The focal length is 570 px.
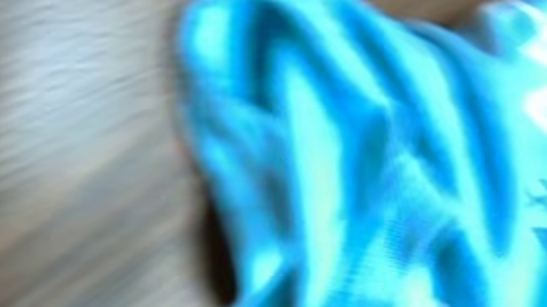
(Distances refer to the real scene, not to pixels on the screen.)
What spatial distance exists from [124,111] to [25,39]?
0.04 meters

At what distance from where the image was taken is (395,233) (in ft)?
0.66

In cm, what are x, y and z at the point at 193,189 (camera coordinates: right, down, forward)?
(-3.3, 1.5, 22.8)

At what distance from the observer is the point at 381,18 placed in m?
0.22

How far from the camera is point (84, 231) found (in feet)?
0.68

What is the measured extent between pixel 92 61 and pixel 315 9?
8.2cm

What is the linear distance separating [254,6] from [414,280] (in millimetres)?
113

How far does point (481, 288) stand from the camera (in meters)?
0.21

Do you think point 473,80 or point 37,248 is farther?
point 473,80

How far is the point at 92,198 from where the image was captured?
0.685 feet

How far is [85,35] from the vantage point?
8.02 inches

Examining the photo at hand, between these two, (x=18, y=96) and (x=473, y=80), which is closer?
(x=18, y=96)

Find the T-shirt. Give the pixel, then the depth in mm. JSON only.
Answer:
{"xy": [440, 217], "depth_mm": 207}

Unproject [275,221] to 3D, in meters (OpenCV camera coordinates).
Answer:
(0.000, 0.024, 0.203)

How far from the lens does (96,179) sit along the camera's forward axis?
8.23 inches

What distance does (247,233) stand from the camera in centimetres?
20.5

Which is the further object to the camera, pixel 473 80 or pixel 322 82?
pixel 473 80

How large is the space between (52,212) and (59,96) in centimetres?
4.4
